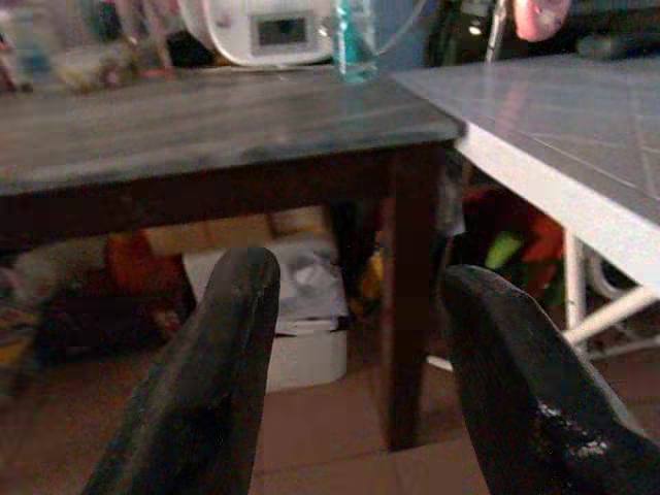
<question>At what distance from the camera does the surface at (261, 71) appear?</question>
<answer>Somewhere near 69.3 cm.</answer>
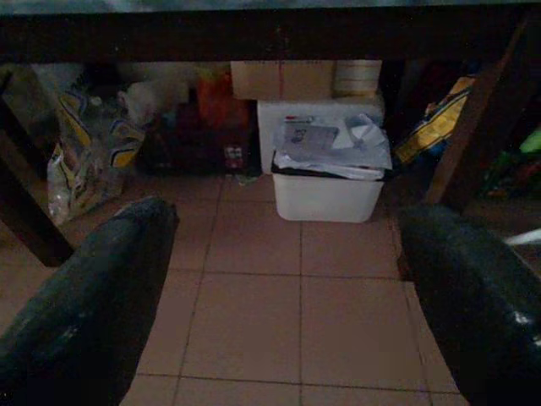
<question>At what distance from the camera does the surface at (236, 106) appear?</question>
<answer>Somewhere near 106.1 cm.</answer>
